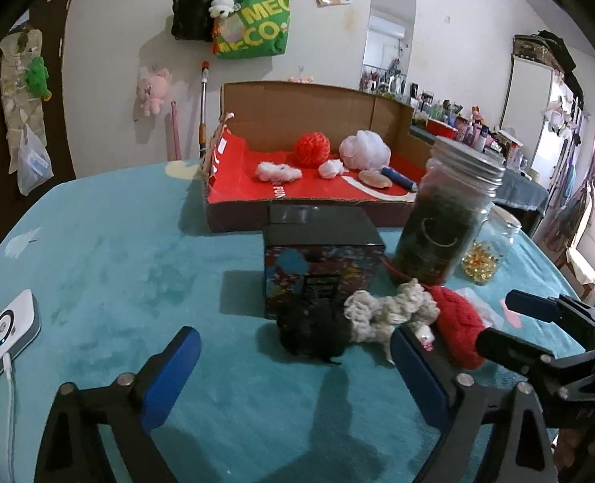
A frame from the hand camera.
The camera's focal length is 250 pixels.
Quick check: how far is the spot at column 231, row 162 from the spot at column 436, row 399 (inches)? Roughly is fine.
It comes to 13 in.

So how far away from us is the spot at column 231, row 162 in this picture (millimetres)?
About 315 mm.

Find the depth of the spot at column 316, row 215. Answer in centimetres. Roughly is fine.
15 cm.

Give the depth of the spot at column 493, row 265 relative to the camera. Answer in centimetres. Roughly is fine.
The spot at column 493, row 265 sits about 20 cm away.

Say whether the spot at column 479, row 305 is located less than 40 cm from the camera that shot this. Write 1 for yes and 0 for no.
1

